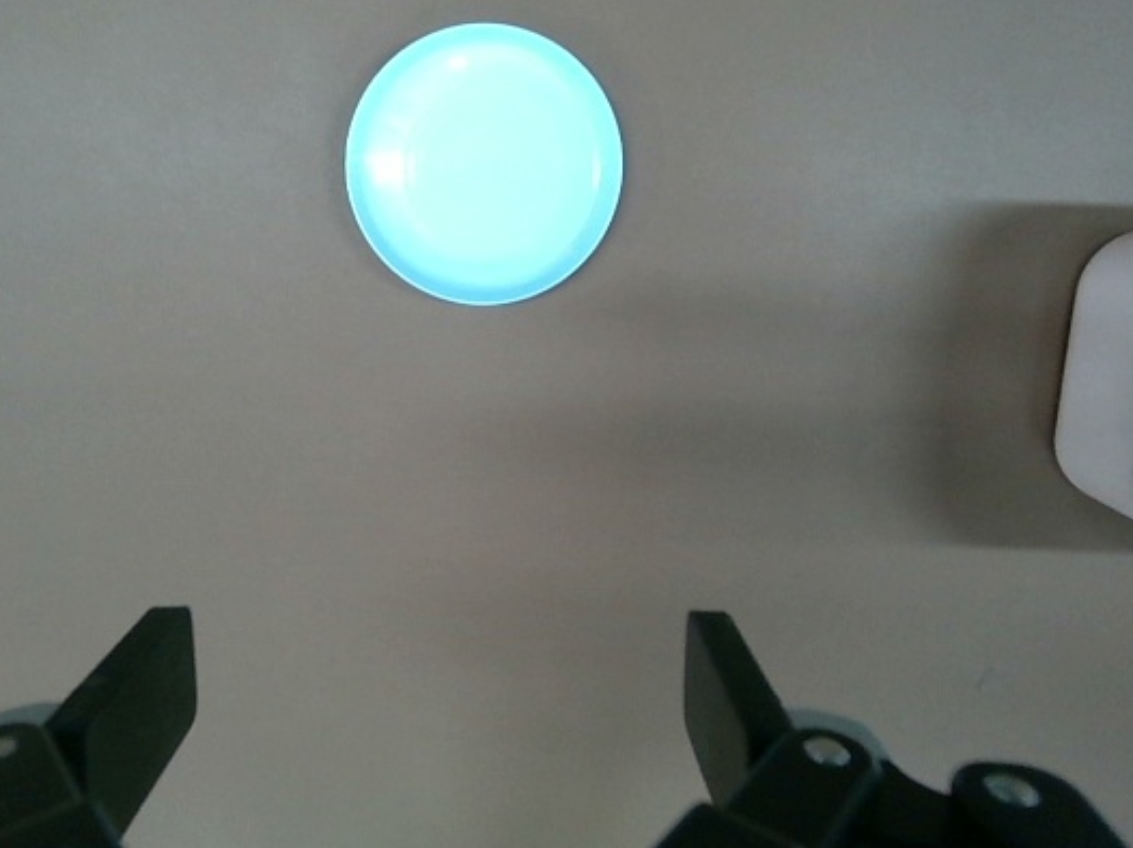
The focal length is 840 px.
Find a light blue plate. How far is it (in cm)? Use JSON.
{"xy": [481, 145], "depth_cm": 56.8}
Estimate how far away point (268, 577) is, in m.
0.616
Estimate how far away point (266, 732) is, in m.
0.635
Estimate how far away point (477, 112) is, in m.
0.564
